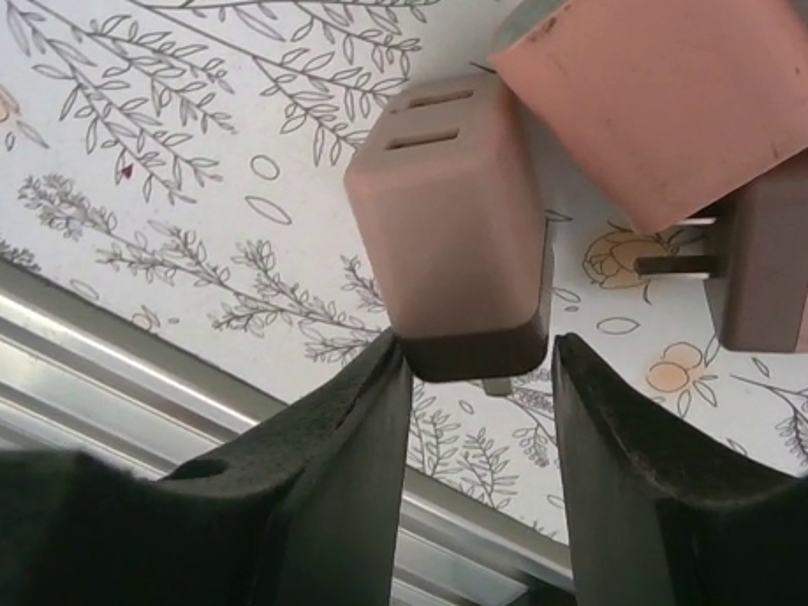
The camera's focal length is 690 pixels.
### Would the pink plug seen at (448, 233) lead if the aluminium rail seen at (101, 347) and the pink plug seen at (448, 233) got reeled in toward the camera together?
yes

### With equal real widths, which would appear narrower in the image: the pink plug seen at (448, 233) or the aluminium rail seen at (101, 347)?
the aluminium rail

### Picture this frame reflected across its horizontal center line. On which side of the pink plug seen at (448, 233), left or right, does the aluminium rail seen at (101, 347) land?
left

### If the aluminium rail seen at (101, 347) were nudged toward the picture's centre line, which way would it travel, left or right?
right

